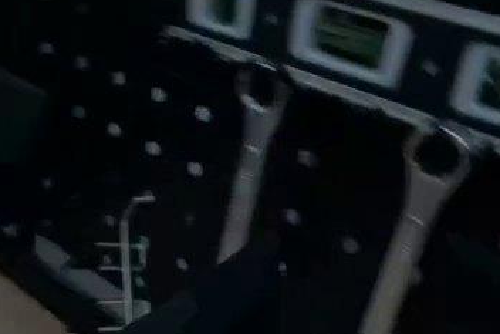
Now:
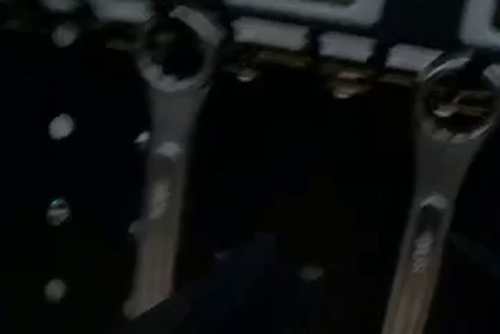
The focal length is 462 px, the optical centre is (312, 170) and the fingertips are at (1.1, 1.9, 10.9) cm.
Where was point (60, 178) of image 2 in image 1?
[200, 145]
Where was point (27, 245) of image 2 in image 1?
[176, 186]
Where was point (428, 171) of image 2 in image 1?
[414, 197]
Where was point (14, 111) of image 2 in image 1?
[177, 98]
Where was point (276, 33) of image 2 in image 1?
[330, 85]
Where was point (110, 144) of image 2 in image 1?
[230, 130]
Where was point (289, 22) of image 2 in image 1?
[337, 80]
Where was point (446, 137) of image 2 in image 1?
[427, 176]
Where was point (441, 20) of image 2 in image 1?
[438, 94]
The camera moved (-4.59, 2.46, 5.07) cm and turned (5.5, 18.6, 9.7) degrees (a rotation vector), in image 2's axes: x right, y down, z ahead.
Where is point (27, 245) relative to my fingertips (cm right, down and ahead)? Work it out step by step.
Same point in image 1: (176, 186)
Lens distortion: small
With the camera's turn undone = (176, 186) rotated by (-5.5, -18.6, -9.7) degrees = (-4, 279)
Parallax in y = 279 - 245 = 34 px
Pixels from centre = 279 - 170 = 109 px
Depth = (focal length * move down - pixels from centre * move ahead) / parallax = (462 * 2.46 - 109 * 5.07) / 34 = (1136.52 - 552.63) / 34 = 583.89 / 34 = 17.2 cm
Right of the camera = (x - centre x) * depth / focal length = (27 - 312) * 17.2 / 462 = -10.6 cm
Down from the camera = (y - centre y) * depth / focal length = (245 - 170) * 17.2 / 462 = 2.8 cm
From the fingertips = (right, down, depth) - fingertips = (-10.6, 2.8, 17.2) - (1.1, 1.9, 10.9) = (-11.7, 0.9, 6.3) cm
Would closing now pinch that exact spot? no
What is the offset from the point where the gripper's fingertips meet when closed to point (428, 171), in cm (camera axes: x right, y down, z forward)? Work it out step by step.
Same point in image 1: (414, 197)
Lens distortion: small
With the camera's turn undone = (414, 197) rotated by (-5.5, -18.6, -9.7) degrees = (270, 236)
Parallax in x = 270 - 428 = -158 px
Pixels from centre = 270 - 312 = -42 px
Depth = (focal length * move right - pixels from centre * move ahead) / parallax = (462 * (-4.59) - (-42) * 5.07) / (-158) = (-2120.58 - (-212.94)) / (-158) = -1907.64 / (-158) = 12.1 cm
Right of the camera = (x - centre x) * depth / focal length = (428 - 312) * 12.1 / 462 = 3.0 cm
Down from the camera = (y - centre y) * depth / focal length = (171 - 170) * 12.1 / 462 = 0.0 cm
From the fingertips = (right, down, depth) - fingertips = (3.0, 0.0, 12.1) - (1.1, 1.9, 10.9) = (1.9, -1.9, 1.2) cm
Would closing now pinch that exact spot? no
